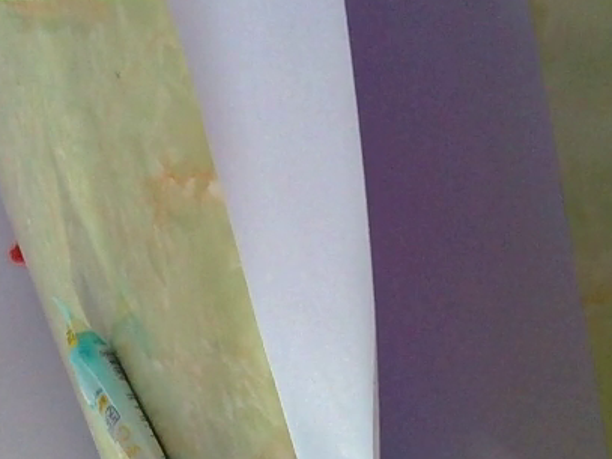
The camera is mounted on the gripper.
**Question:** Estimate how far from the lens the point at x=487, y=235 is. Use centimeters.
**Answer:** 8.6 centimeters

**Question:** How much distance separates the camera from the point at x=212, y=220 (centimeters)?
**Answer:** 18.0 centimeters

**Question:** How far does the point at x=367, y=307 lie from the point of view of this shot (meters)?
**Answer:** 0.121 meters

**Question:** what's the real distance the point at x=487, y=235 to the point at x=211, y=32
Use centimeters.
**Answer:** 9.1 centimeters

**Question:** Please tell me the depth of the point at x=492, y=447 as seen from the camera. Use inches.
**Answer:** 3.7 inches

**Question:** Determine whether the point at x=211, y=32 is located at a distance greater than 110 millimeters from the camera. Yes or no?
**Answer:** yes

